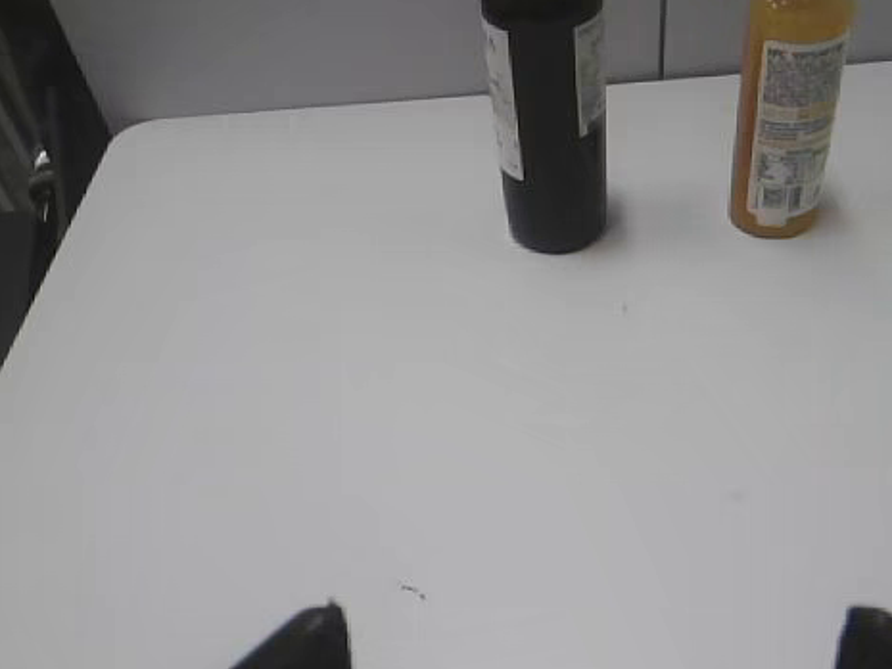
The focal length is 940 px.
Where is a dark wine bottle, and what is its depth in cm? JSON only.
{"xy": [541, 37], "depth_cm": 44.8}
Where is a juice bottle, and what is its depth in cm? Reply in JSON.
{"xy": [798, 31], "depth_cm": 44.6}
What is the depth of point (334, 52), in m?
0.628
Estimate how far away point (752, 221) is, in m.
0.536
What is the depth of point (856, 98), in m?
0.640
